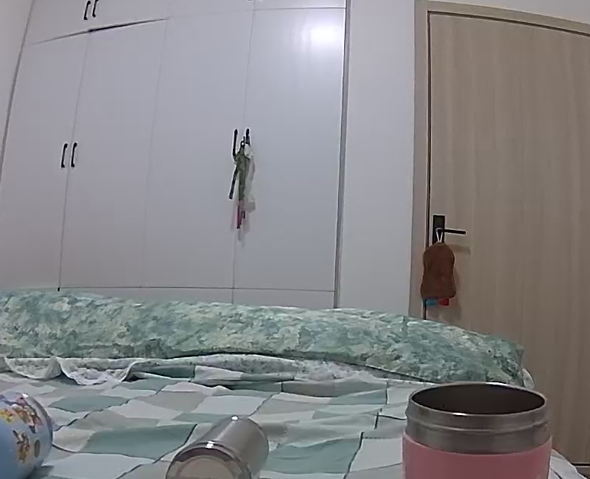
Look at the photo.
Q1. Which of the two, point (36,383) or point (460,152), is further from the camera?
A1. Point (460,152).

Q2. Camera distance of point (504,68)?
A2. 2.40 m.

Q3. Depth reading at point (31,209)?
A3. 2.63 m.

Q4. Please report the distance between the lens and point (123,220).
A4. 2.54 m.

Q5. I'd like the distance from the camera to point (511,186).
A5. 2.32 m.

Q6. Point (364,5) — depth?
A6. 2.53 m.

